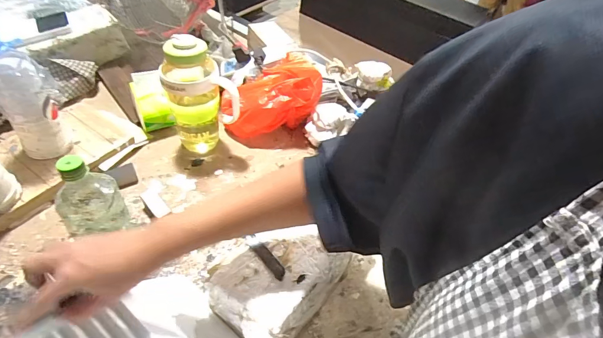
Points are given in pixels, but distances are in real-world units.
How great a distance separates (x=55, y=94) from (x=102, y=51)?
0.896 feet

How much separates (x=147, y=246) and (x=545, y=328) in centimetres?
34.3

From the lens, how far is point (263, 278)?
447 mm

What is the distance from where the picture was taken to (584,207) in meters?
0.17

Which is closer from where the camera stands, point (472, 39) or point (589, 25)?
point (589, 25)

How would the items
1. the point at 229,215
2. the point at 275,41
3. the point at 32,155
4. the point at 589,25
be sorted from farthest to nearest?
the point at 275,41 > the point at 32,155 > the point at 229,215 > the point at 589,25

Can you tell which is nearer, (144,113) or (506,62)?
(506,62)

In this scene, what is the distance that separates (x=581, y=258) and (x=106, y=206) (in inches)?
19.35

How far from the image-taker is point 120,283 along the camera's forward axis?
37.0 cm

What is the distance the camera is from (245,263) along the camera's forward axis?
45.8 cm

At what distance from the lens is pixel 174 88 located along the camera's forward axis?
0.60 meters

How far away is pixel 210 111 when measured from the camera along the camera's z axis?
686mm

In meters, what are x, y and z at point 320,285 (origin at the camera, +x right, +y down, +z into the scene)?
(0.024, 0.149, 0.458)

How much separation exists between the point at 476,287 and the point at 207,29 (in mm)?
946

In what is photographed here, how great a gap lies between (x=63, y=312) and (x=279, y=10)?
2.38 m

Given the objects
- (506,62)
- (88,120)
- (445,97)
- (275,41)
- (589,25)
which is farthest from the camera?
(275,41)

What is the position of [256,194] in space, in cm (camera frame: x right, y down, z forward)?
(-5.2, 3.0, 41.1)

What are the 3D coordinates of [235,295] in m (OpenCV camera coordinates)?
(-0.080, 0.153, 0.436)

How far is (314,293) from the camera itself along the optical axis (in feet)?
1.49

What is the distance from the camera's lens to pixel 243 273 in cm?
45.0

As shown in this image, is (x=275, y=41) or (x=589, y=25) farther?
(x=275, y=41)

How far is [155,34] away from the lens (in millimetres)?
911

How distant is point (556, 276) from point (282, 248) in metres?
0.34
